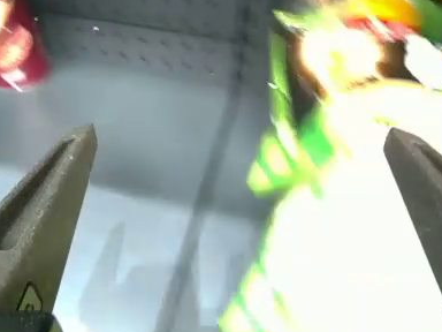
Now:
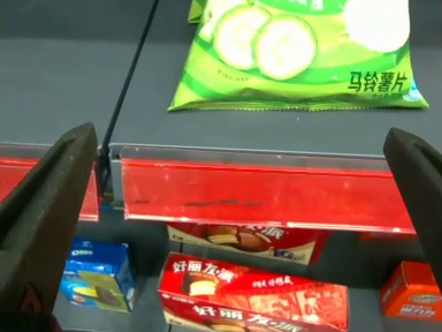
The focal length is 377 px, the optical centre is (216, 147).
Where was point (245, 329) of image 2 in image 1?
out of view
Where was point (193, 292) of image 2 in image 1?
out of view
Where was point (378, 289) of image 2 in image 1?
out of view
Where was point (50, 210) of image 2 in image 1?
on the gripper
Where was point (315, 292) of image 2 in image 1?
out of view
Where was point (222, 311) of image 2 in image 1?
out of view
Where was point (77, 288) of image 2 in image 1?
out of view
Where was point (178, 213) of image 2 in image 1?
out of view
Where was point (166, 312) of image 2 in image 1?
out of view
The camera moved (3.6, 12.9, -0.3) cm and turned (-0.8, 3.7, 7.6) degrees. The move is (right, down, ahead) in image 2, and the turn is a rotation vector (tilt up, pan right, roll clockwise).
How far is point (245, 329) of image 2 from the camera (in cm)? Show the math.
Match in image 1: out of view, so can't triangulate
Estimated depth ≈ 48.1 cm
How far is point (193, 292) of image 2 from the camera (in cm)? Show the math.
Match in image 1: out of view, so can't triangulate
Estimated depth ≈ 46.1 cm
